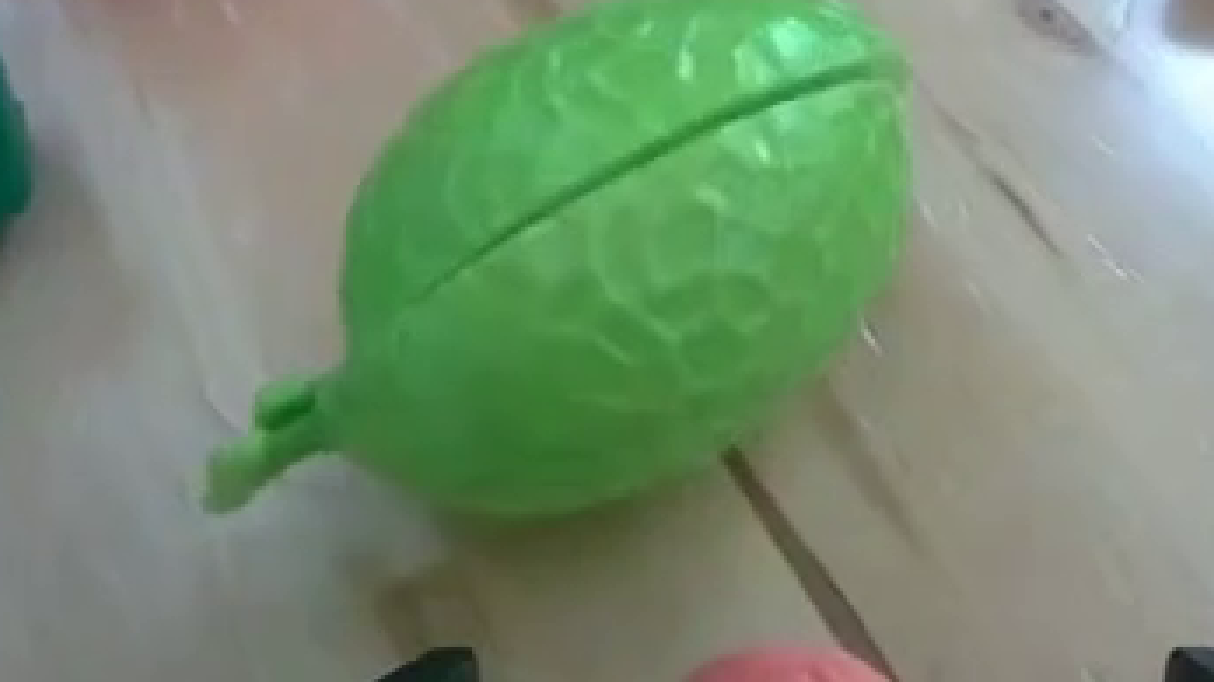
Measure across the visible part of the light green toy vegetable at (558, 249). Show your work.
True span ≈ 4.8 cm
Opposite edges: (558, 26), (558, 512)
Span in the image = 512 - 26 = 486 px
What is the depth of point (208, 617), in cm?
12.8
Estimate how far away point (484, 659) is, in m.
0.126
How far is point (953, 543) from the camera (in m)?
0.134
